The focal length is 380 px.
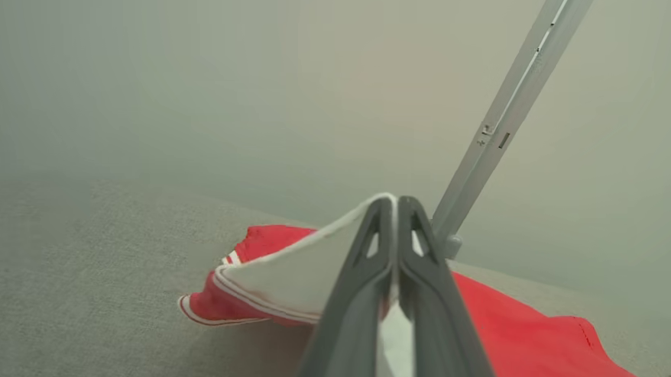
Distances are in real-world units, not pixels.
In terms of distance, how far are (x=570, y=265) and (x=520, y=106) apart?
44.5 cm

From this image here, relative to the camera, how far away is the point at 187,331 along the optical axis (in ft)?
0.995

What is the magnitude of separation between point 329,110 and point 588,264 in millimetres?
714

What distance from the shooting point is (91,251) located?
34.9cm

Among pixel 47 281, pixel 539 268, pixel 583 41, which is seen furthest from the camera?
pixel 539 268

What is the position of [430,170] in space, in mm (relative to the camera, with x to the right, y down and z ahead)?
(190, -36, 726)

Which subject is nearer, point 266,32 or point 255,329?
point 255,329

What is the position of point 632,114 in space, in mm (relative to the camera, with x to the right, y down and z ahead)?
(570, -145, 644)

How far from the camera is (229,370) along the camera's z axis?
0.285 metres

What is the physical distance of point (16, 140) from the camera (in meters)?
0.727

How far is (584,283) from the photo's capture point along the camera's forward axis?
853 millimetres

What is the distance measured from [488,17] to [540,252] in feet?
1.781

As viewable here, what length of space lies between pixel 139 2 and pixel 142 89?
139 mm

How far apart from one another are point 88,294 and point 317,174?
46.9 centimetres

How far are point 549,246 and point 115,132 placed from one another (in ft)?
3.015

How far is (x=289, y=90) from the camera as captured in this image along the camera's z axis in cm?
65.8

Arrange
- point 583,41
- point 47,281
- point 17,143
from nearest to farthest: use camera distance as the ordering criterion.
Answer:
point 47,281 < point 583,41 < point 17,143

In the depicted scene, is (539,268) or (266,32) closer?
(266,32)

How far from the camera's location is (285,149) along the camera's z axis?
0.713m

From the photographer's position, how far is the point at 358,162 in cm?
72.2

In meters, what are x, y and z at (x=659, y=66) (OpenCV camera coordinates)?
(0.585, -0.225, 0.596)

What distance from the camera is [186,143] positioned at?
2.350ft
